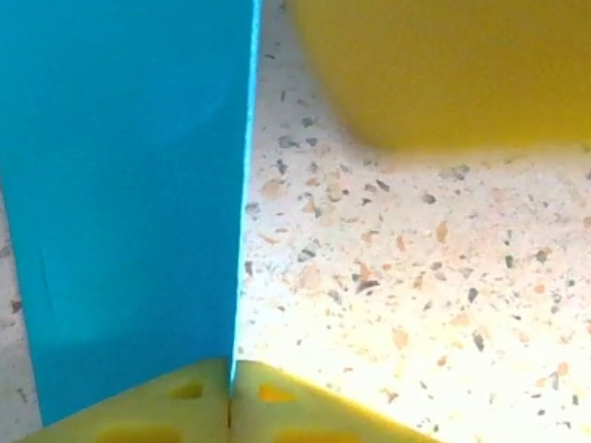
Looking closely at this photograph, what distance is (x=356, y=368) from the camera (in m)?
0.109

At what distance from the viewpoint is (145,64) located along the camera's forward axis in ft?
0.359

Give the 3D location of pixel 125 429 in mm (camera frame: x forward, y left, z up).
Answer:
(71, 20, -24)

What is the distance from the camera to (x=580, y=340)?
0.388 feet

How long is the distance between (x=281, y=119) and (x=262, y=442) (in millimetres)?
65

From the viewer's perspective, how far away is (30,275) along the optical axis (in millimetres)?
102

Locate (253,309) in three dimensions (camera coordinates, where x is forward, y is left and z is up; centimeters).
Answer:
(10.8, 0.8, -1.5)

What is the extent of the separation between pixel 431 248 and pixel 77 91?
0.236ft

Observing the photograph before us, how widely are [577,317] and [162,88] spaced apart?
3.43 inches

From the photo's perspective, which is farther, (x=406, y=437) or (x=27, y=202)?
(x=27, y=202)

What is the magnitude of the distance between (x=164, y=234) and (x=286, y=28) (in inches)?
1.93

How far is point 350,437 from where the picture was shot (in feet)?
0.240

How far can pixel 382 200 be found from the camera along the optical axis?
11.8cm

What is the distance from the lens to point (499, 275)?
118 mm

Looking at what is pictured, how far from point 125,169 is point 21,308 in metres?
0.030

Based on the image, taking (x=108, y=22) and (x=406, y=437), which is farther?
(x=108, y=22)

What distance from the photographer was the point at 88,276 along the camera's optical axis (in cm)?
10.3

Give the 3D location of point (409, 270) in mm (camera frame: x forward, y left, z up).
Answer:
(115, -20, -9)

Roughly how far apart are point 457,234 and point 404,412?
0.034 meters

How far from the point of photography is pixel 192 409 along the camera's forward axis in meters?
0.076

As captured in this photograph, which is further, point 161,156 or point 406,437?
point 161,156
